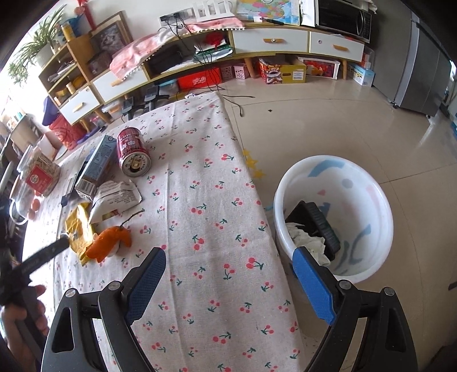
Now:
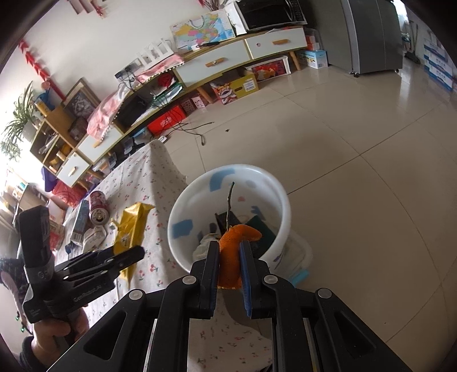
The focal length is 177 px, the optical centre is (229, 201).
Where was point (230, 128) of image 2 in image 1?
[272, 109]
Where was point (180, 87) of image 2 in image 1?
[230, 51]
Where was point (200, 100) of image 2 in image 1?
[242, 70]
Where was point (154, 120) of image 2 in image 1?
[188, 74]
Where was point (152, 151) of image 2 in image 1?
[221, 102]
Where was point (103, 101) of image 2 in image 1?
[138, 40]
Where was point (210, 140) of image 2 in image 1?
[249, 114]
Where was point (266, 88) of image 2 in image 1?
[310, 84]
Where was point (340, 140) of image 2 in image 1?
[376, 161]
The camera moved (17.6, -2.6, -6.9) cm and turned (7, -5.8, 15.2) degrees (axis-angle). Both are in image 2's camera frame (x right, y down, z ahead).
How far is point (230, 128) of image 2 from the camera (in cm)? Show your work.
Match in image 1: (272, 109)
Lens distortion: too large to triangulate
Estimated depth ≈ 86.6 cm
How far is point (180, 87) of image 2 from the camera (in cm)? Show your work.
Match in image 1: (230, 51)
Lens distortion: too large to triangulate
Estimated depth ≈ 89.0 cm
